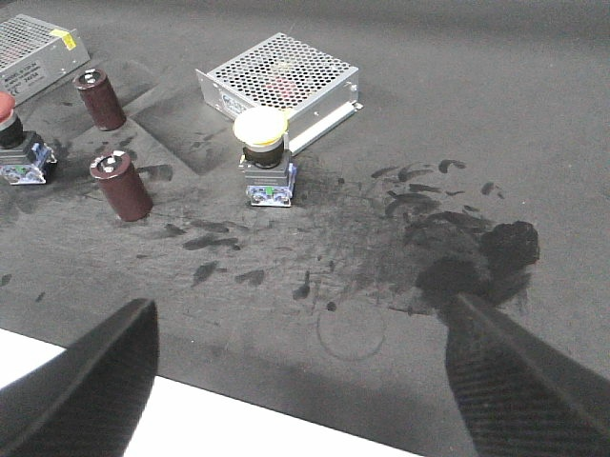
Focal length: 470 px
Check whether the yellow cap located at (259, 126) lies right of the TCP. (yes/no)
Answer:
no
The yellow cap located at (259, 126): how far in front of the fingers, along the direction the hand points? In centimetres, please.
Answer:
about 23.1 centimetres
